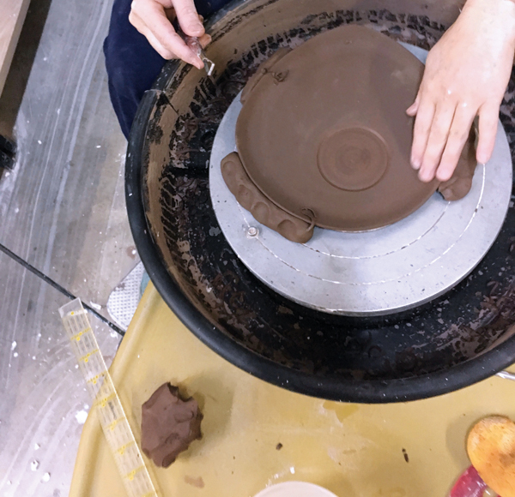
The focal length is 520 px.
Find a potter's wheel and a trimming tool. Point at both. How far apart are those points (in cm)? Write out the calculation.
Potter's wheel: at (369, 254), depth ≈ 56.3 cm
Trimming tool: at (195, 47), depth ≈ 57.7 cm
Offset across the image ≈ 29.6 cm
Depth offset = 57.7 − 56.3 = 1.4 cm
Straight-line distance = √(offset across the image² + depth offset²) = √(29.6² + 1.4²) = 29.6 cm
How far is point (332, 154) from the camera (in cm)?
57.3
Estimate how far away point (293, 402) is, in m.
0.580
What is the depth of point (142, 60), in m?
0.702
